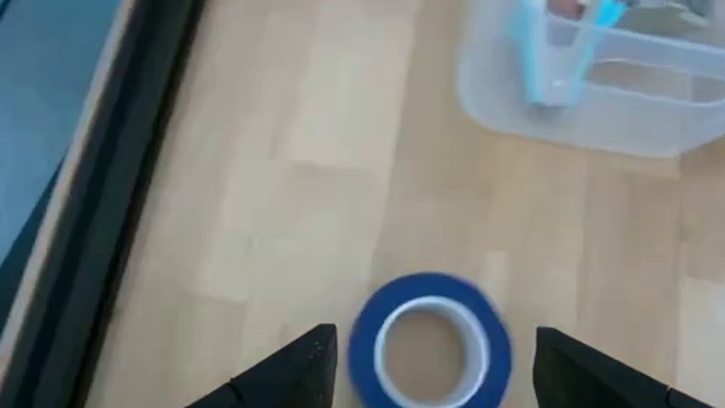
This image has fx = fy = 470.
> How deep is the blue tape roll near (428, 354) relative to the fingertips, in the gripper's pointing direction?
Roughly 7.2 cm ahead of the tips.
> Up-down offset from the TCP line to the blue tape roll near (428, 354), per the wrist camera?
4.5 cm down in the wrist view.
